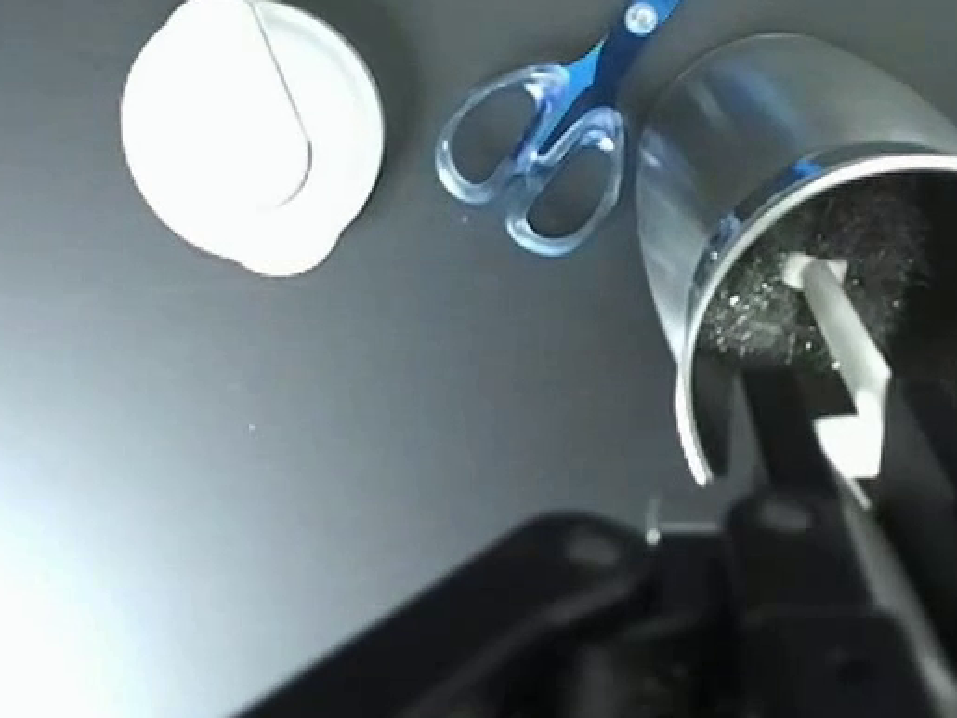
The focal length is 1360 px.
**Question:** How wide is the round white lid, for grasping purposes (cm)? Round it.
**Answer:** 9

